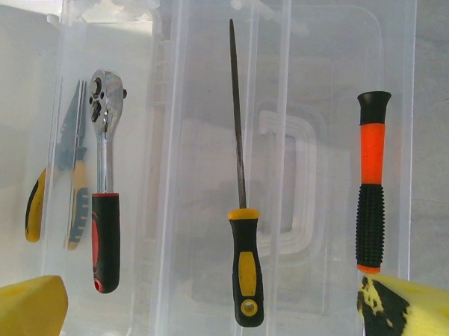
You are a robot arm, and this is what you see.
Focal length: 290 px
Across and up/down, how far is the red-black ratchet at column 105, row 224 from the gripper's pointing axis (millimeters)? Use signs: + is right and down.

[-69, 39]

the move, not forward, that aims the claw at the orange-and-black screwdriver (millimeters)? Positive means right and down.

[83, -3]

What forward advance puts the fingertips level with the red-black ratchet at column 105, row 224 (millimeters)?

93

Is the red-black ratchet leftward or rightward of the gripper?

left

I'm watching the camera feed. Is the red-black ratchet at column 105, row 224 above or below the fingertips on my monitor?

above

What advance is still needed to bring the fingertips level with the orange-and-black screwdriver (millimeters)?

67

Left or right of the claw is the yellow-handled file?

right

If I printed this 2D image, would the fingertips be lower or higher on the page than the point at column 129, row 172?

lower

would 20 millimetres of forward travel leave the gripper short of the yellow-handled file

yes

